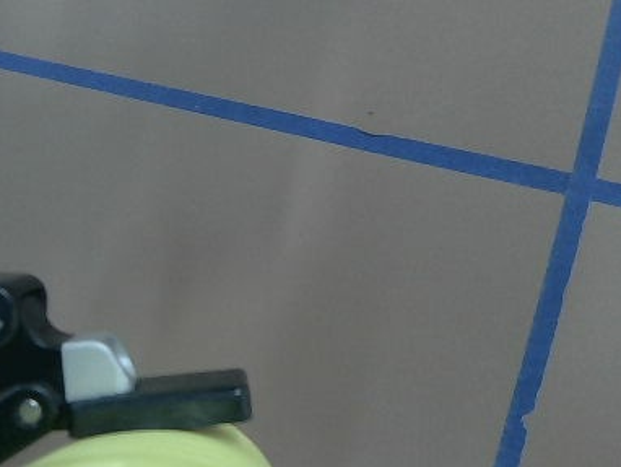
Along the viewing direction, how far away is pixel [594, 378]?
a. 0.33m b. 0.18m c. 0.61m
a

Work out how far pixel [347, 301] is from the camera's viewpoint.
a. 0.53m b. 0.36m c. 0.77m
b

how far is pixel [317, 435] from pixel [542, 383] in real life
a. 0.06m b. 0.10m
b

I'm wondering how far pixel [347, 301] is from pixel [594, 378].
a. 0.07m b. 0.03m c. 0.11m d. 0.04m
c

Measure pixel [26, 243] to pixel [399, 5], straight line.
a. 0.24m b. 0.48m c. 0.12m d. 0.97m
a

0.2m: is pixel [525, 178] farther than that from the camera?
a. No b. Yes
b

